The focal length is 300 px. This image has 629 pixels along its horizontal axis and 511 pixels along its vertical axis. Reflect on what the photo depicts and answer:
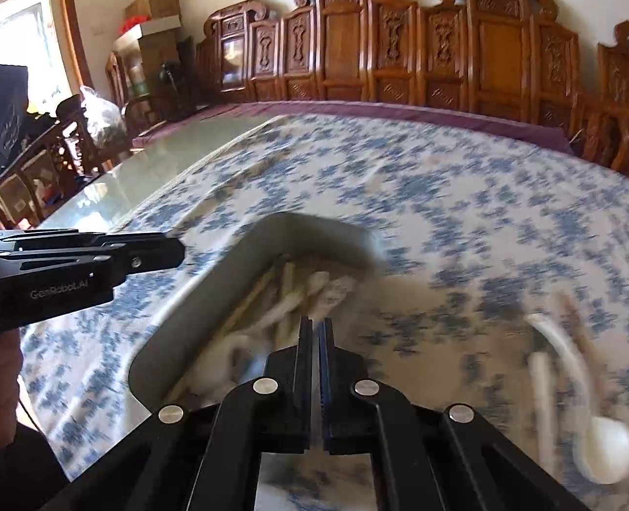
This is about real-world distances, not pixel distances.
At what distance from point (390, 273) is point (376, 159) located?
10.27 inches

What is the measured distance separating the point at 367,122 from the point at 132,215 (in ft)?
1.717

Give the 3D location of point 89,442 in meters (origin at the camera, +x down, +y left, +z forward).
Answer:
(0.163, 0.195, 0.168)

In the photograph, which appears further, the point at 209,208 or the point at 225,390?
the point at 209,208

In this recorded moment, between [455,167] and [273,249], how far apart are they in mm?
326

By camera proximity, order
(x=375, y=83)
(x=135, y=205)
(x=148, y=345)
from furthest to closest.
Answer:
(x=375, y=83) → (x=135, y=205) → (x=148, y=345)

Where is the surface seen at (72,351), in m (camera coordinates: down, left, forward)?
(0.108, 0.271, 0.245)

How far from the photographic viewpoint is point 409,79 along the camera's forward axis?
1.083m

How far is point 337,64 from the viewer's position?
120.8 centimetres

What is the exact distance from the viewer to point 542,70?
0.754 meters

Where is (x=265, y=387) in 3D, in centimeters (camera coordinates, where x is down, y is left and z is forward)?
(3.7, 1.4, 7.8)

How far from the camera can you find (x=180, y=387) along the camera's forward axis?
0.210 meters

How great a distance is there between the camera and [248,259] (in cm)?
27.5

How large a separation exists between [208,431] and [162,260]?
120 mm

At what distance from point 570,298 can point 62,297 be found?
14.69 inches

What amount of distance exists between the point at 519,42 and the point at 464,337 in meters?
1.253

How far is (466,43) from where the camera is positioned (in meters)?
0.878

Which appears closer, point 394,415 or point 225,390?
point 394,415

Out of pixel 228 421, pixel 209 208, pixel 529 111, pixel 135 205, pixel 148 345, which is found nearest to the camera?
pixel 228 421

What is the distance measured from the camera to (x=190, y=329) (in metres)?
0.223

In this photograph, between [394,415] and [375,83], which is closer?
[394,415]

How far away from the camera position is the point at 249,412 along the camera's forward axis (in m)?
0.067

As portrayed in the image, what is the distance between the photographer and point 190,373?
0.218 metres
